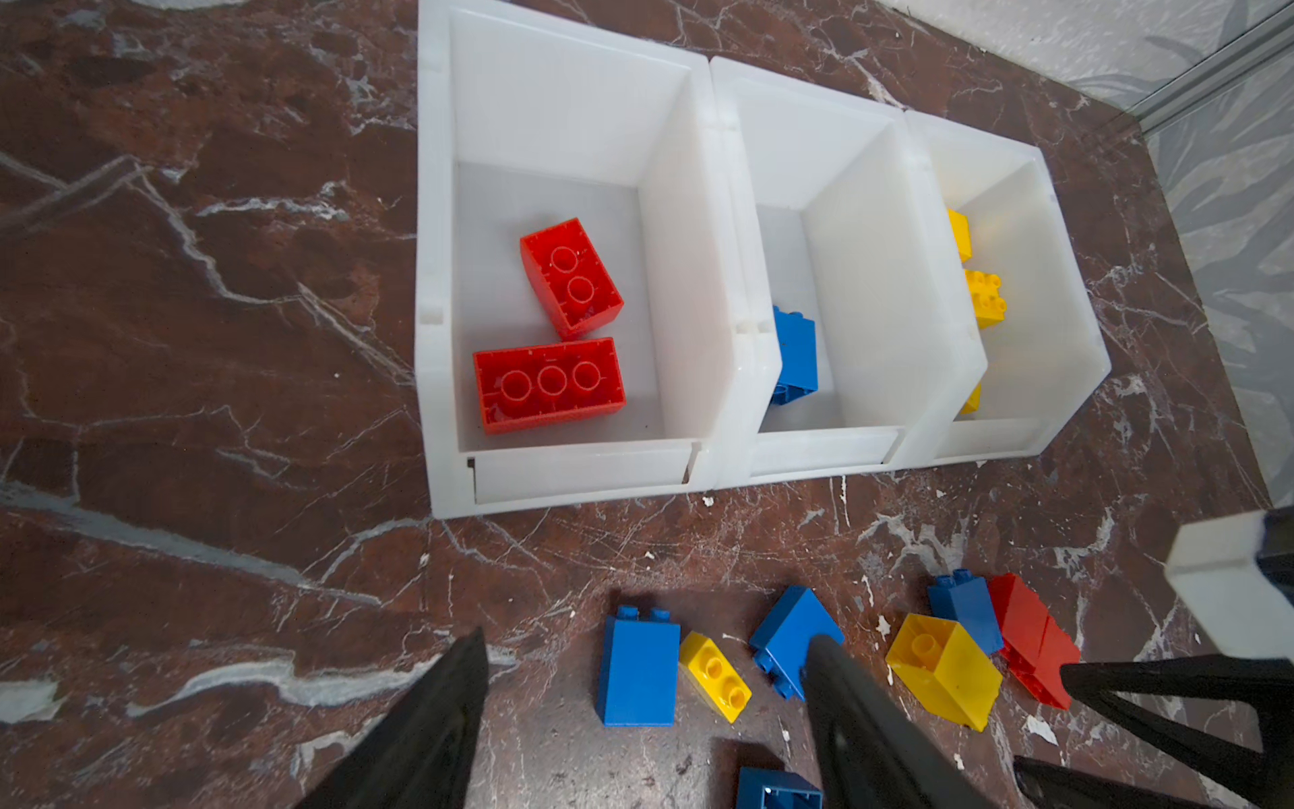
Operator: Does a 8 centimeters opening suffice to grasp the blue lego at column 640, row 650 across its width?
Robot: yes
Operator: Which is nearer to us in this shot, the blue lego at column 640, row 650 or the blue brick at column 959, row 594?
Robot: That would be the blue lego.
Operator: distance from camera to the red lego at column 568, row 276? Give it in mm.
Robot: Around 220 millimeters.
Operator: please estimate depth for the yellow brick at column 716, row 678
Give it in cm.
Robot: It's roughly 19.9 centimeters from the lens.
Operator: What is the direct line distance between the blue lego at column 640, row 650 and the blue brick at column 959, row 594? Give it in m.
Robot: Looks like 0.200 meters.
